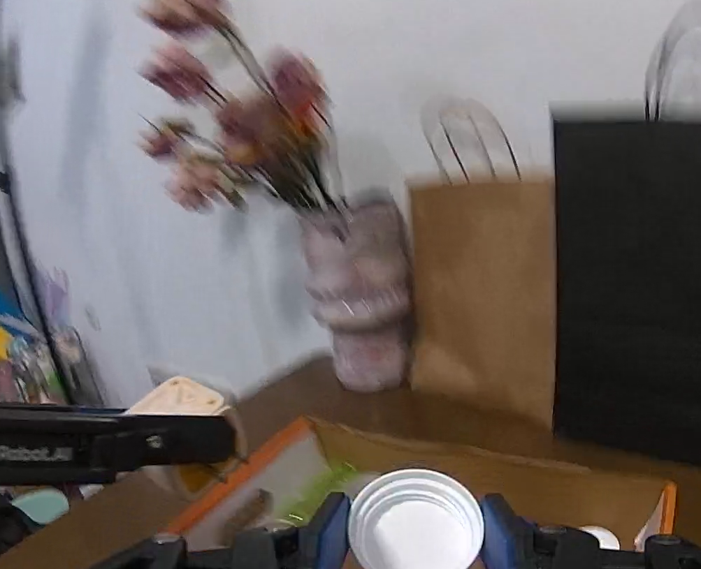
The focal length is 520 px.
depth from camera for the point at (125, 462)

Its depth is about 5.7 inches.

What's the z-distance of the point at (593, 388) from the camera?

It's 18.1 inches away.

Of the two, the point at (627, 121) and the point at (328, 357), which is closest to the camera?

Going with the point at (627, 121).

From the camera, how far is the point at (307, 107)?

Looks like 18.3 inches.

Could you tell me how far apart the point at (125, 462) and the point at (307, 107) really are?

roughly 15.2 inches

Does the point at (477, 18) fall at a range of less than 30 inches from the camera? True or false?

True

